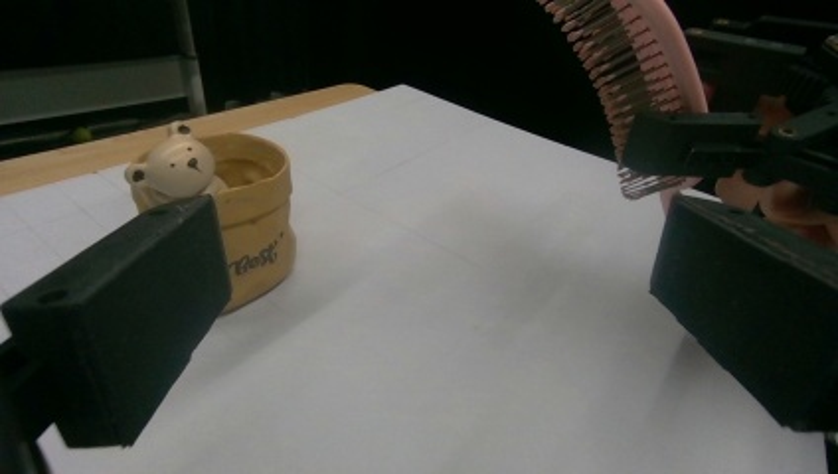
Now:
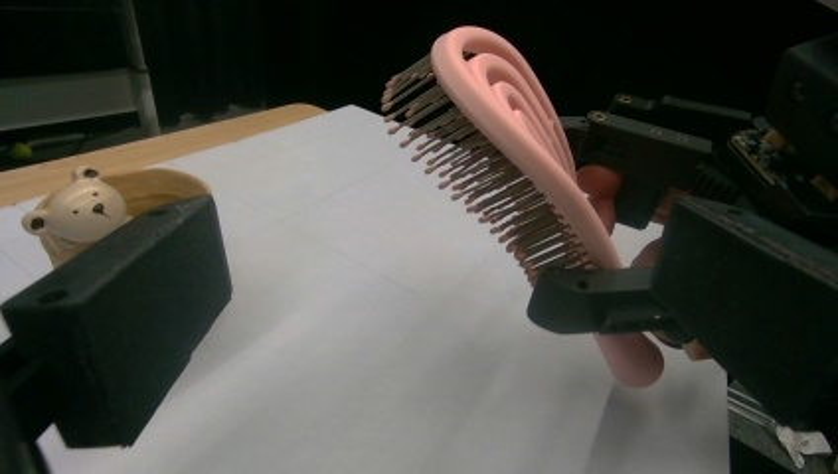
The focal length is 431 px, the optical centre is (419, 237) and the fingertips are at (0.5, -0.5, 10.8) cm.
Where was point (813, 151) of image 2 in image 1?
out of view
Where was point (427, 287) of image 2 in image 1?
[490, 259]
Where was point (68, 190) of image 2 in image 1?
[164, 145]
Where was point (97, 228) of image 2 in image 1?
[191, 182]
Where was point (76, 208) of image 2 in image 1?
[172, 162]
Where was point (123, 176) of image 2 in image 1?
[205, 139]
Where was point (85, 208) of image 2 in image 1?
[181, 162]
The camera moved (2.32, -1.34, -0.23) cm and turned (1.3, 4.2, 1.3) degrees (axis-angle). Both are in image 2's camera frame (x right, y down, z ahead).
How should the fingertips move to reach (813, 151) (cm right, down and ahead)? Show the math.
In image 1: out of view, so can't triangulate
Depth ≈ 14.6 cm
Right of the camera ≈ 13.5 cm
Down from the camera ≈ -3.0 cm
Offset = (right, down, depth) - fingertips = (13.5, -3.0, 14.6) - (0.5, -0.5, 10.8) = (13.0, -2.5, 3.8) cm
Would closing now pinch that exact spot? no
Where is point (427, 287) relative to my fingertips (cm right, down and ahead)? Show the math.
In image 1: (490, 259)
Lens distortion: small
With the camera's turn undone = (490, 259) rotated by (-1.3, -4.2, -1.3) degrees = (459, 267)
Shift in x = 459 - 427 = 32 px
Pixels from centre = 459 - 419 = 40 px
Depth = (focal length × move right - pixels from centre × move ahead) / shift = (431 × 2.32 - 40 × (-0.23)) / 32 = (999.92 - (-9.2)) / 32 = 1009.12 / 32 = 31.5 cm
Right of the camera = (x - centre x) × depth / focal length = (427 - 419) × 31.5 / 431 = 0.6 cm
Down from the camera = (y - centre y) × depth / focal length = (287 - 237) × 31.5 / 431 = 3.7 cm
Offset = (right, down, depth) - fingertips = (0.6, 3.7, 31.5) - (0.5, -0.5, 10.8) = (0.1, 4.2, 20.7) cm
Would closing now pinch that exact spot? no
